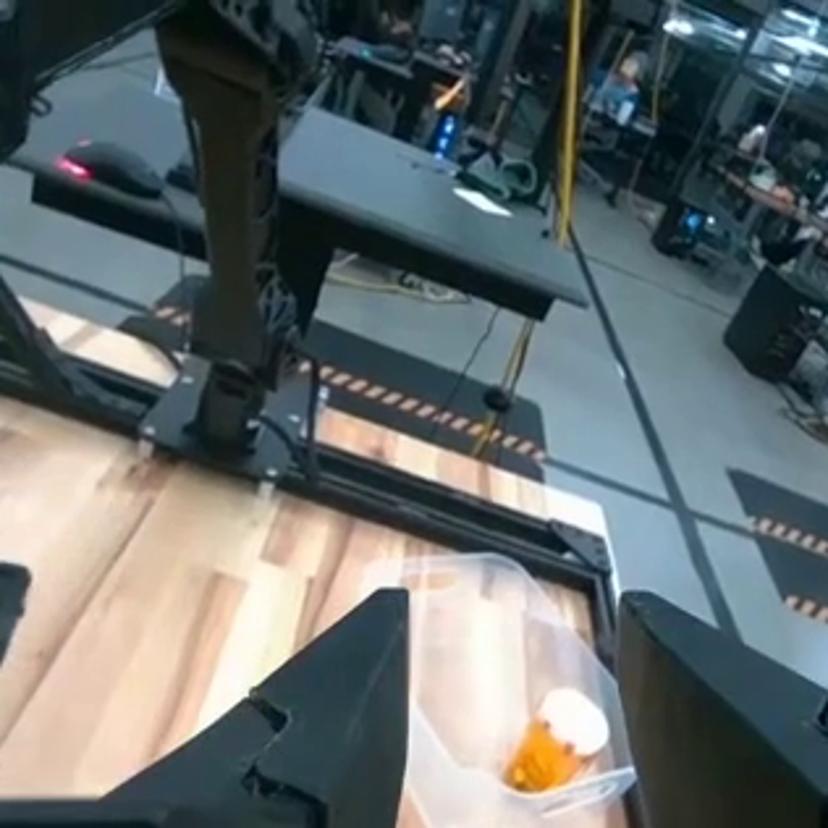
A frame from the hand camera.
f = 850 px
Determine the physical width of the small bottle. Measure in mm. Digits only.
40

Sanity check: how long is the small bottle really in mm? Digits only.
66

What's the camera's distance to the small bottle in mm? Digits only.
524

